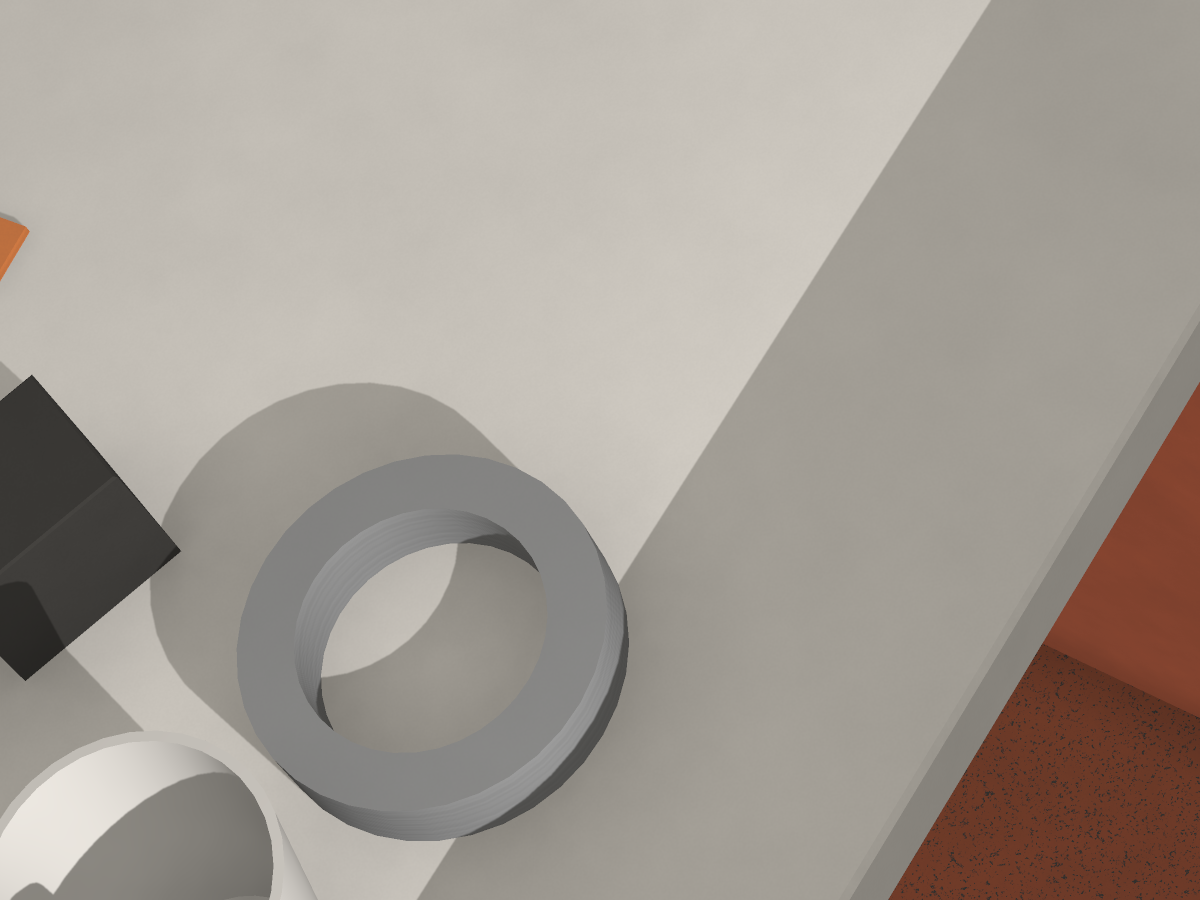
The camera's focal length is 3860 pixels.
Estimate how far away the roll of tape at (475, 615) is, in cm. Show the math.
True size: about 11.0 cm
Edge pixels: (278, 764), (588, 532)
Size in the image = sqrt((588 - 278)^2 + (764 - 532)^2) = 387 px
Distance from the camera = focal length * true size / size in the image = 3860 * 11.0 / 387 = 109.7 cm
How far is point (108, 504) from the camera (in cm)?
112.5
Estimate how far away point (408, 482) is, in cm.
112.5
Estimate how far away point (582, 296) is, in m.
1.166
